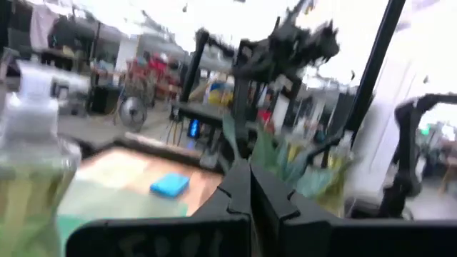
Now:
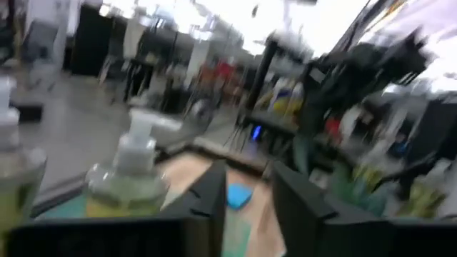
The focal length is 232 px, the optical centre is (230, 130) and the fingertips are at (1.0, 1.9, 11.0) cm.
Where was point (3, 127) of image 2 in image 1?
out of view
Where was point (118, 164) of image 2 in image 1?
[8, 129]
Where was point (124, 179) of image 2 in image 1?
[19, 147]
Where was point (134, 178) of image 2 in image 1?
[32, 144]
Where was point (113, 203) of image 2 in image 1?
[8, 175]
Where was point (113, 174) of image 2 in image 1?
[2, 142]
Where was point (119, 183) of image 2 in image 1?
[12, 152]
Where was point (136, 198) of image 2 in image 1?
[37, 167]
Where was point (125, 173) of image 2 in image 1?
[20, 140]
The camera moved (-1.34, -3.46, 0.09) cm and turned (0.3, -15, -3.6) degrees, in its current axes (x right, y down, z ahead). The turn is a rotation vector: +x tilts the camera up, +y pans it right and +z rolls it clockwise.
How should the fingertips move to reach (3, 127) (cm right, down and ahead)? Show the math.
Same point in image 1: out of view, so can't triangulate
Depth ≈ 15.2 cm
Right of the camera ≈ -15.1 cm
Down from the camera ≈ -0.2 cm
Offset = (right, down, depth) - fingertips = (-15.1, -0.2, 15.2) - (1.0, 1.9, 11.0) = (-16.1, -2.1, 4.2) cm
Between the fingers? no
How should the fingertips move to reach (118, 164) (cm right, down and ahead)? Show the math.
Same point in image 1: (8, 129)
Lens distortion: small
Corrected for the turn = (8, 129) rotated by (-0.3, 15, 3.6) degrees = (103, 120)
Parallax in y = 120 - 164 = -44 px
Pixels from centre = 120 - 130 = -10 px
Depth = (focal length · move down - pixels from centre · move ahead) / parallax = (232 · (-3.46) - (-10) · 0.09) / (-44) = (-802.72 - (-0.9)) / (-44) = -801.82 / (-44) = 18.2 cm
Right of the camera = (x - centre x) · depth / focal length = (118 - 230) · 18.2 / 232 = -8.8 cm
Down from the camera = (y - centre y) · depth / focal length = (164 - 130) · 18.2 / 232 = 2.7 cm
Offset = (right, down, depth) - fingertips = (-8.8, 2.7, 18.2) - (1.0, 1.9, 11.0) = (-9.8, 0.8, 7.2) cm
Between the fingers? no
